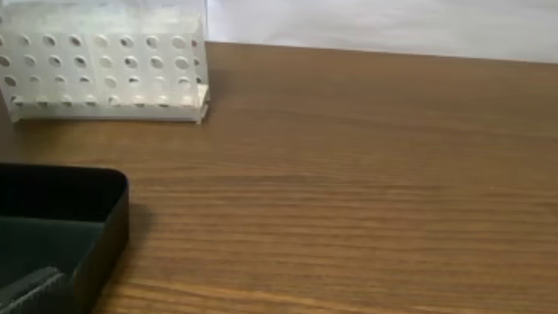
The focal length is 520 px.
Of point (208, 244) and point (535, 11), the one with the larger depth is point (535, 11).
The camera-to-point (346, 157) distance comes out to 43.5 cm.
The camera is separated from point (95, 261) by 30.0 cm.
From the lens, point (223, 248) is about 35.1 cm away.
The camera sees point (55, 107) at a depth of 49.6 cm.
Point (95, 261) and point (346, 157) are 21.7 cm apart.
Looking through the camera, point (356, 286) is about 31.9 cm away.
